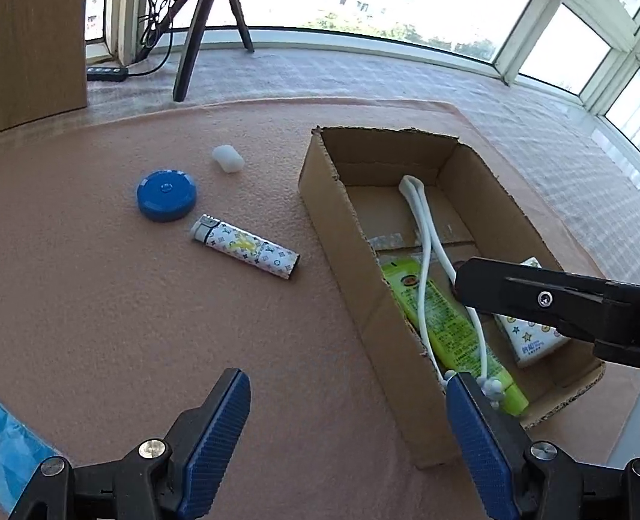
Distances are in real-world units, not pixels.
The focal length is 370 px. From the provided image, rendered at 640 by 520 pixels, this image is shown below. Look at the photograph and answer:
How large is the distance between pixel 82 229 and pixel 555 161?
74.5 cm

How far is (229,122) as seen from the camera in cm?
37.1

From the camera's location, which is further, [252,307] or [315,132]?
[315,132]

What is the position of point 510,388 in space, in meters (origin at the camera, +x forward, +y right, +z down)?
(0.218, 0.129, 0.087)

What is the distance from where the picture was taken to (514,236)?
30.6cm

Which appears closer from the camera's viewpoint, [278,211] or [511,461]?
[511,461]

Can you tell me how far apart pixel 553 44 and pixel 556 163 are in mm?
625

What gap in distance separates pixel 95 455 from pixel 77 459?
13 mm

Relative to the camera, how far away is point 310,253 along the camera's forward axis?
0.290 metres

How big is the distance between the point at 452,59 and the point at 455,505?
87.4cm

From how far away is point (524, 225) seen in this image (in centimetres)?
29.5

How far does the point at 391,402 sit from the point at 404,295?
3.26 inches

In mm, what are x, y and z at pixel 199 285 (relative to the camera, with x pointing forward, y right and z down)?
(248, -84, 17)

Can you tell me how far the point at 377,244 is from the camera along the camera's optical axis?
0.304m

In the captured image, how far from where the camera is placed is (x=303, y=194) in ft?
1.039

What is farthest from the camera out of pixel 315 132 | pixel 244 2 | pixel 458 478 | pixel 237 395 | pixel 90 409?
pixel 244 2

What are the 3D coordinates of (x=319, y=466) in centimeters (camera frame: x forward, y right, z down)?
(19.3, -0.2, 12.0)

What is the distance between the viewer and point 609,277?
0.412 m

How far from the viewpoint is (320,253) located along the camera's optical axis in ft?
0.961

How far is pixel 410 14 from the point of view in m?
0.628

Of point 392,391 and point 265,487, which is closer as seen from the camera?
point 265,487

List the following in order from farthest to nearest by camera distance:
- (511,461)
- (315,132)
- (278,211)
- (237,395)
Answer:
1. (278,211)
2. (315,132)
3. (237,395)
4. (511,461)

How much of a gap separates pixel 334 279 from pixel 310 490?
0.153 m
